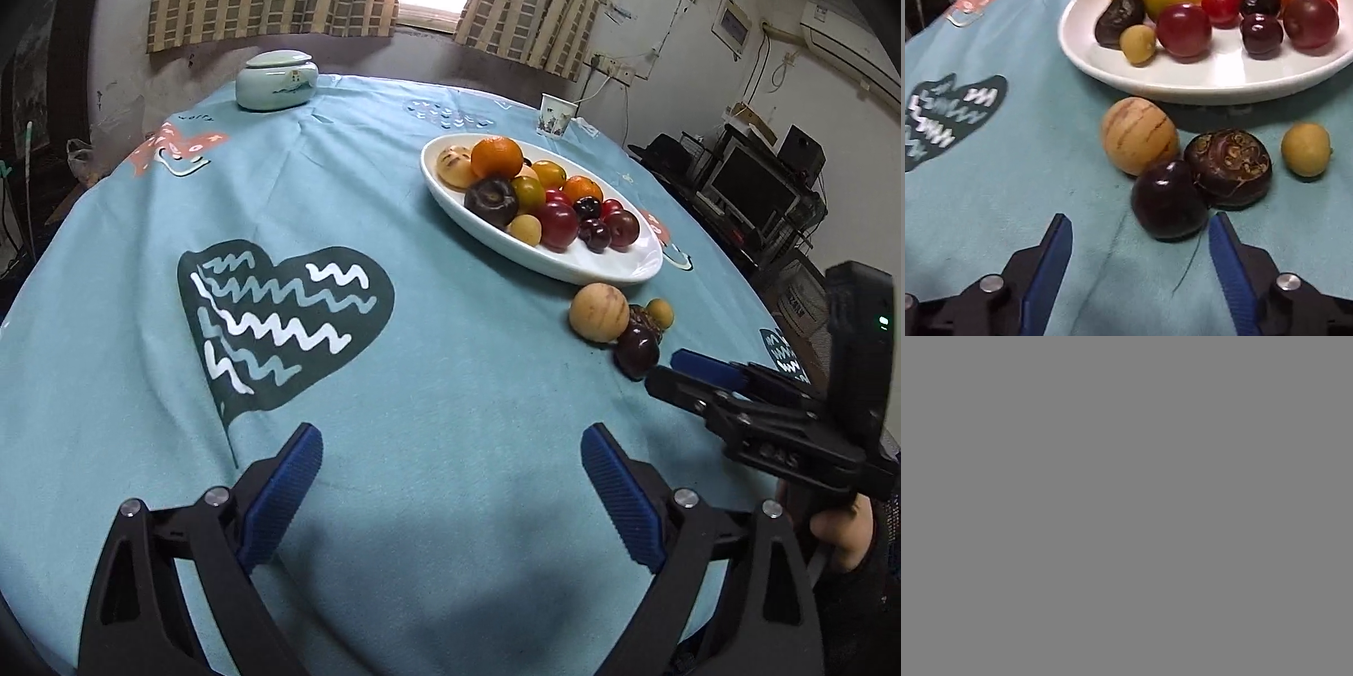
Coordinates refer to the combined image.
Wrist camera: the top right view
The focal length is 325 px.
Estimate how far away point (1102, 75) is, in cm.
18.6
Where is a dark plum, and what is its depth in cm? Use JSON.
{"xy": [1170, 200], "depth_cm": 13.1}
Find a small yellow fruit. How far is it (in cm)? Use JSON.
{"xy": [1305, 148], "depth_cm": 14.1}
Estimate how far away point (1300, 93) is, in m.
0.19
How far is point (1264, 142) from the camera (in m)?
0.17
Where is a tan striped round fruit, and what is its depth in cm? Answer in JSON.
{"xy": [1139, 136], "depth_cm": 15.1}
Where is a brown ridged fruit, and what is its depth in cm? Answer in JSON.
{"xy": [1229, 168], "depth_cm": 14.2}
